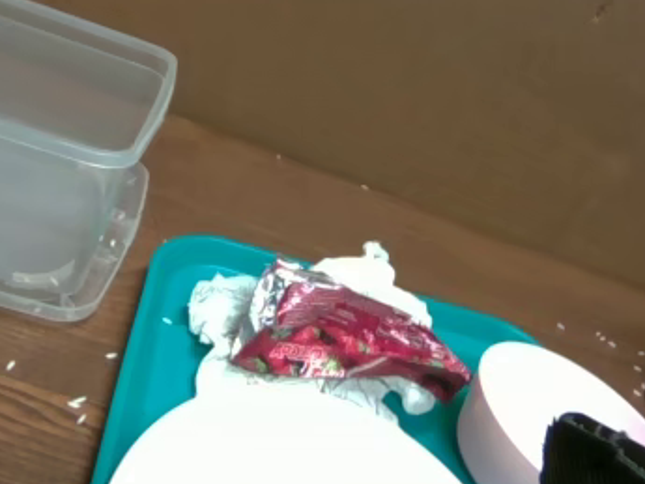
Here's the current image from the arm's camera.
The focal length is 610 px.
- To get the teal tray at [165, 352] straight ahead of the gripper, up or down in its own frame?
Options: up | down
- down
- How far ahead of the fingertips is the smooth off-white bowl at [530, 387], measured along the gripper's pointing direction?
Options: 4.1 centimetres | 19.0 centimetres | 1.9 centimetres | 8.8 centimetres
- 19.0 centimetres
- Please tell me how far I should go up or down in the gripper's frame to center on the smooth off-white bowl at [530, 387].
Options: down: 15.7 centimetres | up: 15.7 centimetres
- down: 15.7 centimetres
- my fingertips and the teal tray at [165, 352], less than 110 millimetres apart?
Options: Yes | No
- No
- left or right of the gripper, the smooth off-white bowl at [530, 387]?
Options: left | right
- right
